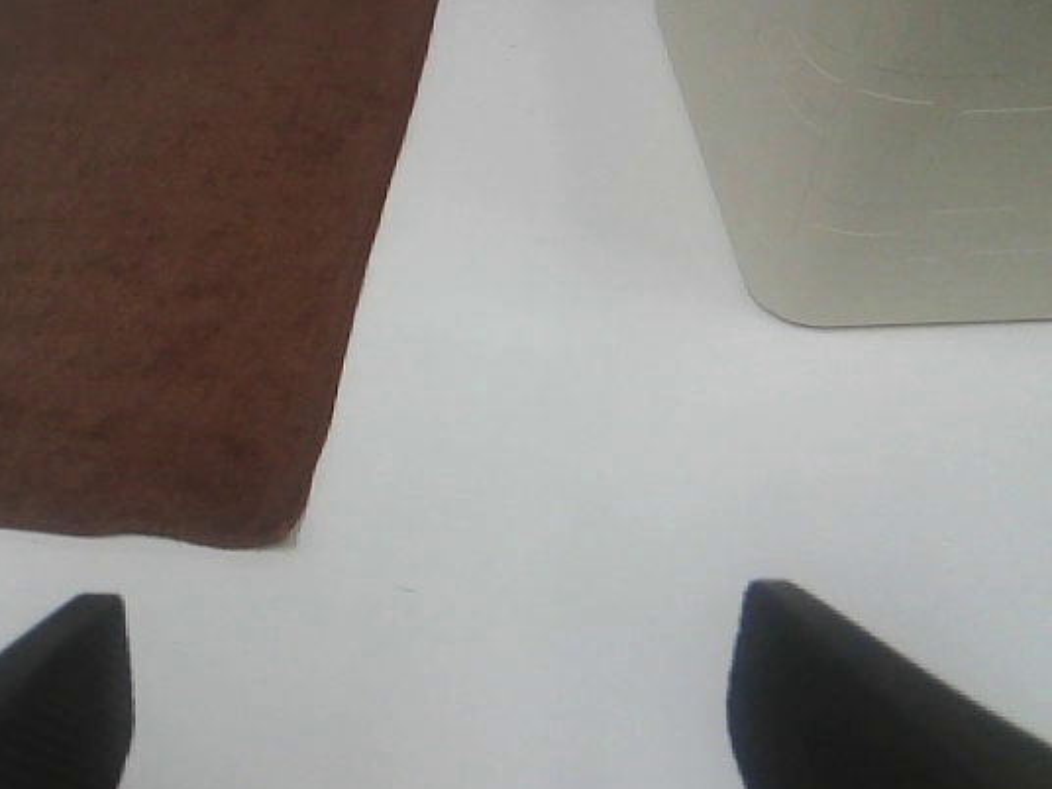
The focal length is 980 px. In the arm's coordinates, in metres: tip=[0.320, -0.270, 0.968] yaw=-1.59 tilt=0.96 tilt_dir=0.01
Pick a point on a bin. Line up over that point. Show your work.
Bin: at (854, 142)
Where the gripper would land: below the picture
Gap right in the picture ~ 0.163 m
Gap up in the picture ~ 0.251 m
Picture right, in the arm's axes = (cos(yaw), sin(yaw)) = (cos(-1.59), sin(-1.59)) = (-0.019, -1.000)
Picture up, in the arm's axes = (-sin(yaw), cos(yaw)) = (1.000, -0.019)
Move = gap right * picture right + gap up * picture up = 0.163 * (-0.019, -1.000) + 0.251 * (1.000, -0.019) = (0.248, -0.168) m
New position = tip + move = (0.320, -0.270) + (0.248, -0.168) = (0.568, -0.438) m
Length of the move = sqrt(0.248**2 + (-0.168)**2) = 0.300 m
Lined up before the move (within 0.02 m)? 0.300 >= 0.02, so no
